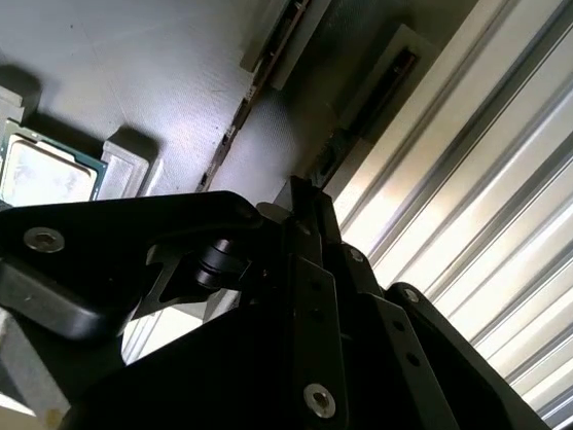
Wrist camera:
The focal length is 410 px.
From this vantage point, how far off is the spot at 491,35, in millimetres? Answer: 146
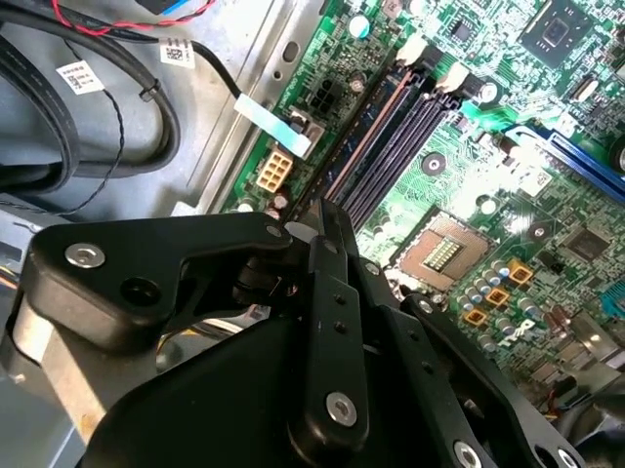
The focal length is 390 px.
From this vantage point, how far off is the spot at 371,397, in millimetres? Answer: 77
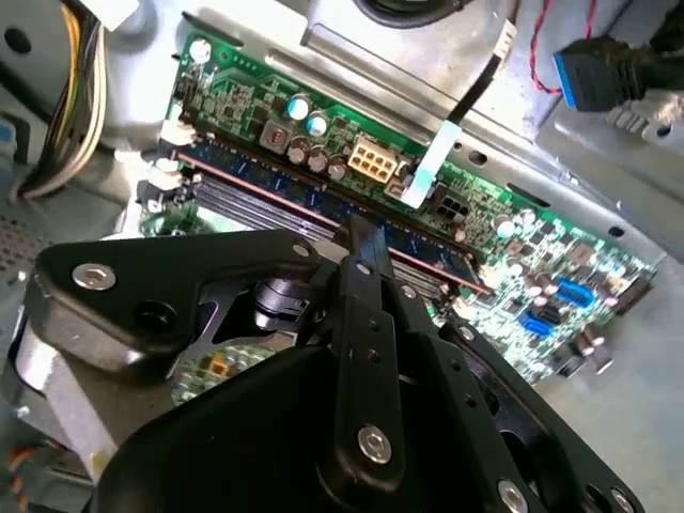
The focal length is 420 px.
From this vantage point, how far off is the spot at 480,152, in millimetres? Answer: 195
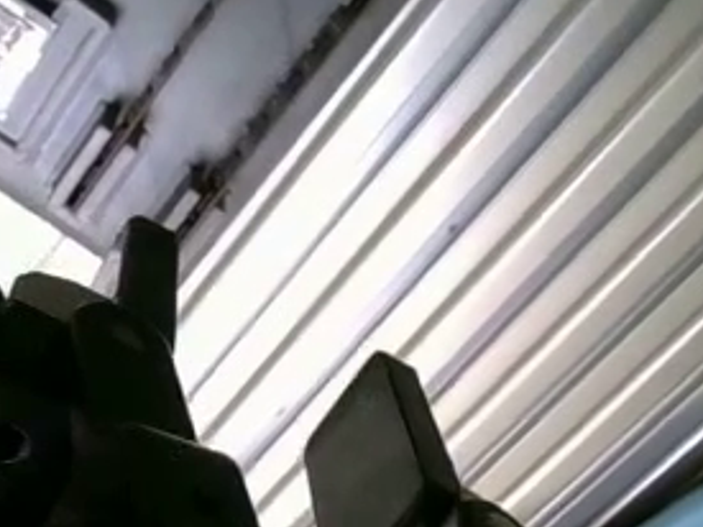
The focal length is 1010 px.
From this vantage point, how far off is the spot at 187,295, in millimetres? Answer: 382
